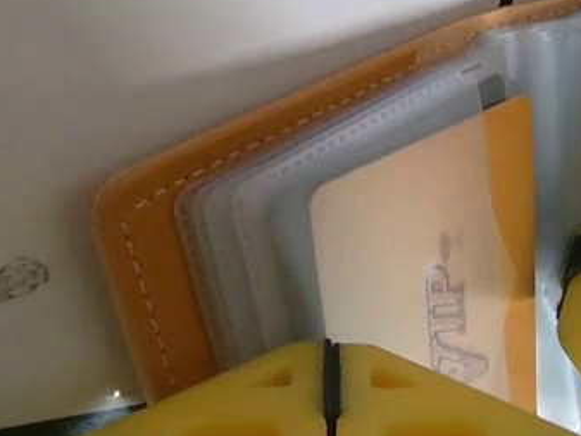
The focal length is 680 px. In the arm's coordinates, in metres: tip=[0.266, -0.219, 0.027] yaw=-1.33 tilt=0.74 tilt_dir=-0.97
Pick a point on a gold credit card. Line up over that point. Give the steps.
Gold credit card: pixel (421, 264)
Going straight down, the gripper lands at: (256, 328)
Error right in the image ≈ 0.025 m
Error up in the image ≈ 0.008 m
Image right, in the arm's axes = (cos(yaw), sin(yaw)) = (cos(-1.33), sin(-1.33)) = (0.238, -0.971)
Image up, in the arm's axes = (-sin(yaw), cos(yaw)) = (0.971, 0.238)
Move = error right × image right + error up × image up = 0.025 × (0.238, -0.971) + 0.008 × (0.971, 0.238) = (0.014, -0.022) m
Target = tip + move = (0.266, -0.219) + (0.014, -0.022) = (0.280, -0.241) m
Distance to move = √(0.014² + (-0.022)²) = 0.026 m
Already lined up (within 0.02 m)? 0.026 ≥ 0.02, so no
